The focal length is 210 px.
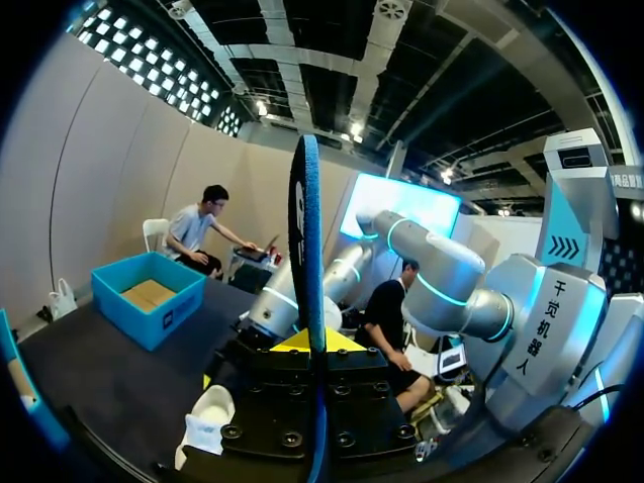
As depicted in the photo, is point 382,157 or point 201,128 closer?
point 201,128

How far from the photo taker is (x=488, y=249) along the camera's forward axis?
7.343ft

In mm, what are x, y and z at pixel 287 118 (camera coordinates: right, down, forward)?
(-1068, -3869, 5880)

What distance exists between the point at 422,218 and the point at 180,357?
182.8cm

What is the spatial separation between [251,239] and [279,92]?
4.512m

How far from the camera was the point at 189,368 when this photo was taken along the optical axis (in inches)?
17.27

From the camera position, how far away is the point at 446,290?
1.106 ft

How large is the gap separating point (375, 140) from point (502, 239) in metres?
4.674

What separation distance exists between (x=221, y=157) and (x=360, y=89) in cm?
310.1

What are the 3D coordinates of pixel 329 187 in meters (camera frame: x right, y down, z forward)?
(0.081, -0.613, 2.373)

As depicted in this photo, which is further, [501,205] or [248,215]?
[501,205]

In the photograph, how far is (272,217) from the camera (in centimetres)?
249.8

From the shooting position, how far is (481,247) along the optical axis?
220.5 centimetres

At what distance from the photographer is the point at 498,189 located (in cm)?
447.9

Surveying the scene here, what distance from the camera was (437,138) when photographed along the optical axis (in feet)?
14.089

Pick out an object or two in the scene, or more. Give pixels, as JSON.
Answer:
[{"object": "insole", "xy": [306, 231]}]

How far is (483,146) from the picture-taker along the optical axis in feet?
11.736
